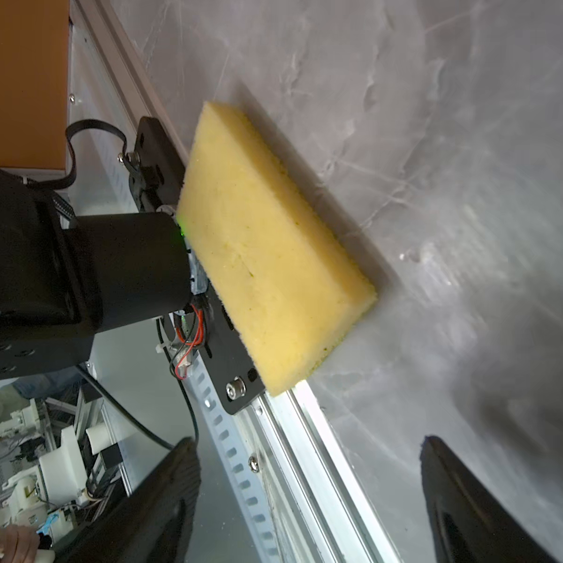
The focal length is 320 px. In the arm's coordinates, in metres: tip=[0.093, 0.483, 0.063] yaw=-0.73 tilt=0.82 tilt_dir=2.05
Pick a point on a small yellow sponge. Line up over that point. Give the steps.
Small yellow sponge: pixel (293, 290)
Going straight down, the gripper lands at: (386, 389)
Offset right in the picture ~ -0.030 m
Offset up in the picture ~ 0.036 m
Picture right, in the arm's axes = (cos(yaw), sin(yaw)) = (cos(-0.73), sin(-0.73)) = (0.745, -0.667)
Picture up, in the arm's axes = (-sin(yaw), cos(yaw)) = (0.667, 0.745)
Move = offset right * picture right + offset up * picture up = -0.030 * (0.745, -0.667) + 0.036 * (0.667, 0.745) = (0.002, 0.047) m
Target = tip + move = (0.093, 0.483) + (0.002, 0.047) = (0.095, 0.530) m
Distance to move = sqrt(0.002**2 + 0.047**2) = 0.047 m
Lined up already (within 0.02 m)? 0.047 >= 0.02, so no
